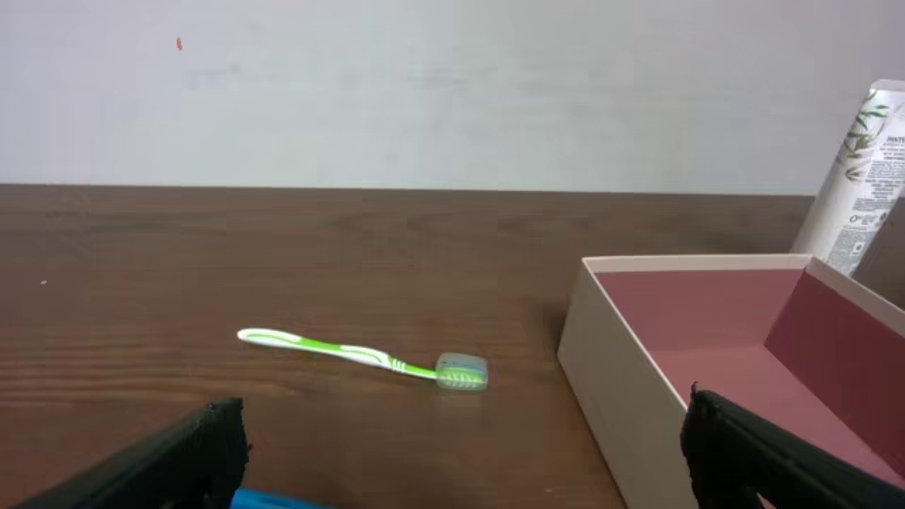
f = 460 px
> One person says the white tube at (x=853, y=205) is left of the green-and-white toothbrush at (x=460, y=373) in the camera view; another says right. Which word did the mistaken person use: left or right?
left
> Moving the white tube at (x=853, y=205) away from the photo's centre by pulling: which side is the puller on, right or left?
right
